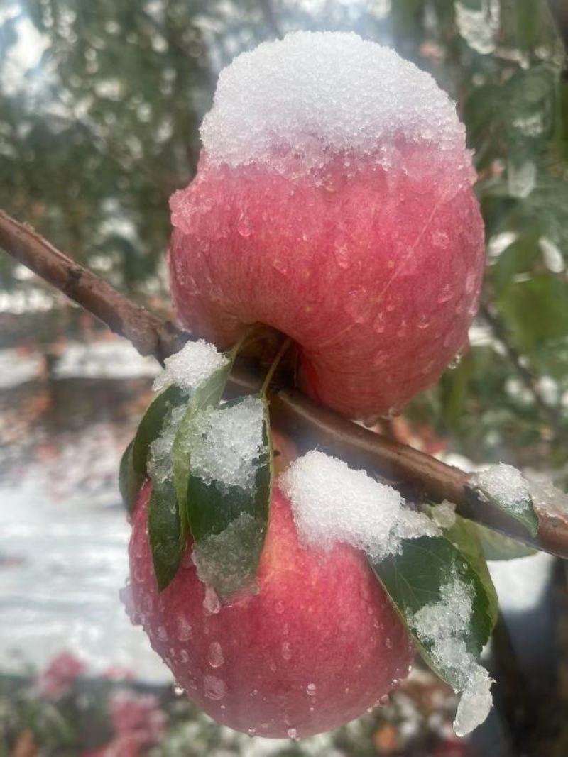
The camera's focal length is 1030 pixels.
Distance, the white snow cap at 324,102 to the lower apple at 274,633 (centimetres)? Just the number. 13.8
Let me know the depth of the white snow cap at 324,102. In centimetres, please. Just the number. 26.8
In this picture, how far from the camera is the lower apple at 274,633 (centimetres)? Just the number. 26.5
